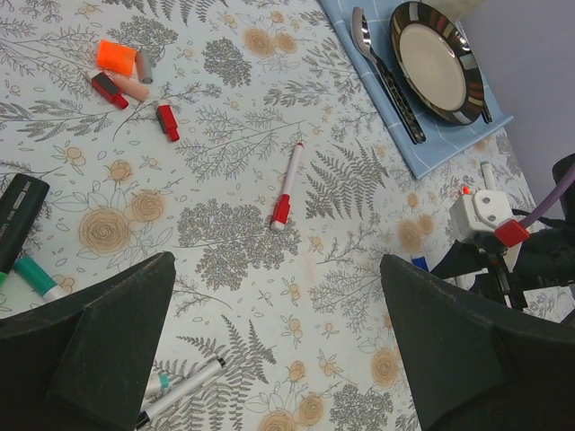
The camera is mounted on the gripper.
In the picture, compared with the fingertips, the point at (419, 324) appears lower.
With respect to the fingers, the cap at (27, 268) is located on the left.
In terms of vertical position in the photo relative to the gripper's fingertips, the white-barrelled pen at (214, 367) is further down.
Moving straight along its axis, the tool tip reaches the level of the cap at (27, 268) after 5.2 cm.
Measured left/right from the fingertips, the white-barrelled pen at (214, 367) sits 5.5 cm left.
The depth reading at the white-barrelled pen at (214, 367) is 29.9 cm.
